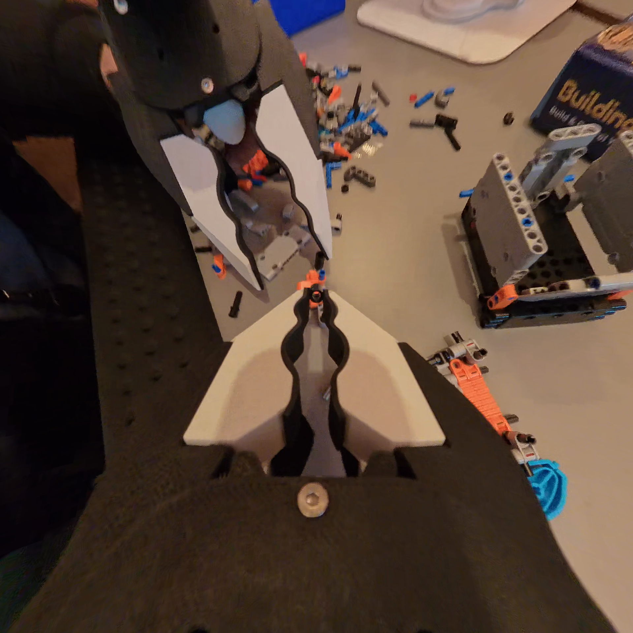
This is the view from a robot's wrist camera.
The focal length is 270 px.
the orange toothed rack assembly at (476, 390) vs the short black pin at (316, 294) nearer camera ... The short black pin.
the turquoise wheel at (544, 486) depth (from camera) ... 15.0 cm.
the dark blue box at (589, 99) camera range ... 20.5 cm.
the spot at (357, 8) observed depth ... 38.2 cm.
